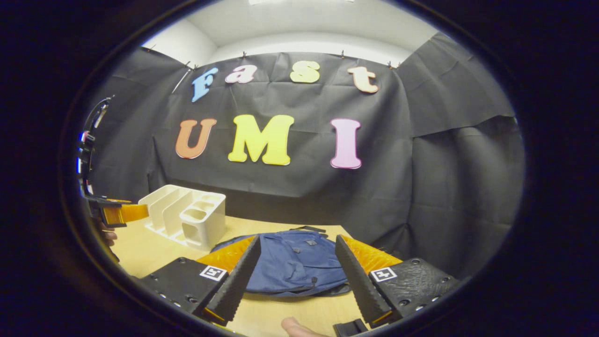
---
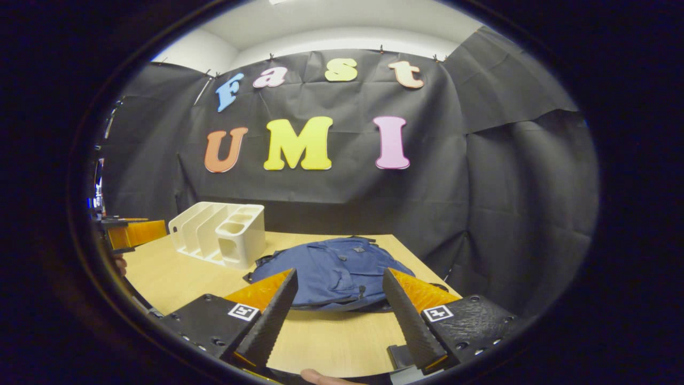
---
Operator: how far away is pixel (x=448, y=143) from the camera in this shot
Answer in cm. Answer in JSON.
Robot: {"result_cm": 72.3}
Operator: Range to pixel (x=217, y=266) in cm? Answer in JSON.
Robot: {"result_cm": 46.8}
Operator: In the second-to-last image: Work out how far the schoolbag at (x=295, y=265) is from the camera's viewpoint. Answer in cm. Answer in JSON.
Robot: {"result_cm": 37.4}
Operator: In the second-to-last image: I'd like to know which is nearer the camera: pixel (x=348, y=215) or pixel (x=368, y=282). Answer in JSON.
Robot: {"result": "pixel (x=368, y=282)"}
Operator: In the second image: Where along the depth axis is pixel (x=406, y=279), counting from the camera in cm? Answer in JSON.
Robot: {"result_cm": 12.0}
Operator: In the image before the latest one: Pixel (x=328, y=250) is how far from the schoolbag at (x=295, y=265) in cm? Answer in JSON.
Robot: {"result_cm": 15.2}
